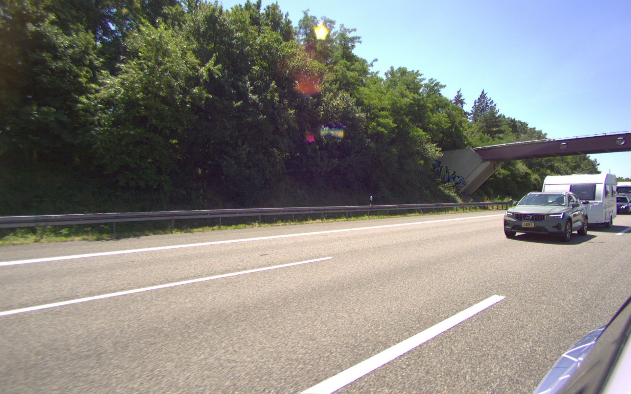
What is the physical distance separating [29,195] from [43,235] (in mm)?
2568

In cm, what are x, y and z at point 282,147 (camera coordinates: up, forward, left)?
(329, 2424, 212)

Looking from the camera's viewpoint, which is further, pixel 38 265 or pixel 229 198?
pixel 229 198

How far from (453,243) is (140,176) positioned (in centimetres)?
1452

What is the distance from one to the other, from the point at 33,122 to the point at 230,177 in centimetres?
873

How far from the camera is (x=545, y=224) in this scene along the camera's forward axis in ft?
34.4

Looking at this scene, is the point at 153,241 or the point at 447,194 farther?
the point at 447,194

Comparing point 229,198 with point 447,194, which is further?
point 447,194

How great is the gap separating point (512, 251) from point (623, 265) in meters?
2.11

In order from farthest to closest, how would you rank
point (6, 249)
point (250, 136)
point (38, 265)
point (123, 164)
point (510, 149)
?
point (510, 149), point (250, 136), point (123, 164), point (6, 249), point (38, 265)

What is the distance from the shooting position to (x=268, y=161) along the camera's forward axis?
20.6 metres

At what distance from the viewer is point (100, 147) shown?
47.7 ft

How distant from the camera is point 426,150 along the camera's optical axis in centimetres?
3273

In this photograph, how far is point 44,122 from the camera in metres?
13.9

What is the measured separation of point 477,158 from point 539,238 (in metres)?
29.0

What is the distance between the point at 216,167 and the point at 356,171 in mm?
11529

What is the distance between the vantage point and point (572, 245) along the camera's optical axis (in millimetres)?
9438

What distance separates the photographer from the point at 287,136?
21.7 metres

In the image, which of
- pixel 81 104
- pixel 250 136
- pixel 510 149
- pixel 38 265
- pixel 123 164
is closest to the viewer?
pixel 38 265

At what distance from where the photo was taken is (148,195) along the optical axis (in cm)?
1607

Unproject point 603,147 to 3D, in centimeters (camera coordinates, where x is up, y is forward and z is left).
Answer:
(401, 2956, -2648)

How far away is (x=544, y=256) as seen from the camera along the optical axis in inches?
303

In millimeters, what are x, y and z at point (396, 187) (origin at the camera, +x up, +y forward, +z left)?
(578, 32074, -8350)
